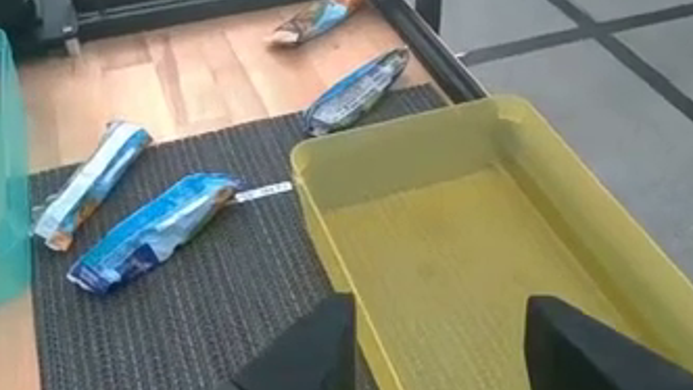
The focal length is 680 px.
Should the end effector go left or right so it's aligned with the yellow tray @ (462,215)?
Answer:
right
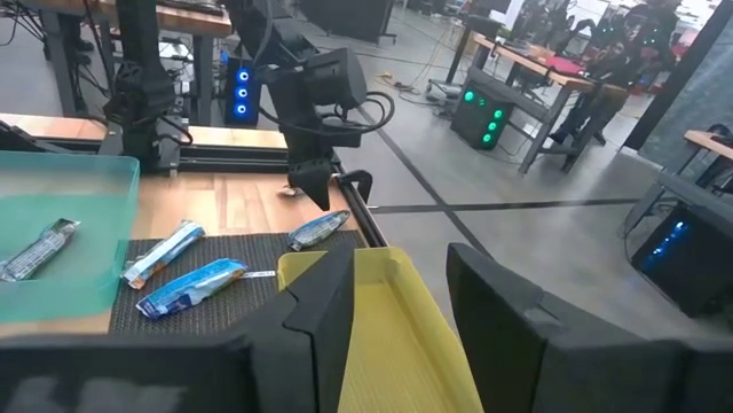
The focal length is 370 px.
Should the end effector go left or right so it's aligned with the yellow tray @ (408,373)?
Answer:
right
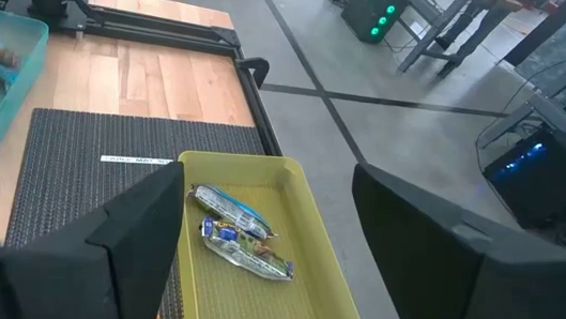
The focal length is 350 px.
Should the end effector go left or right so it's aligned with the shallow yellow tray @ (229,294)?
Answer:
left
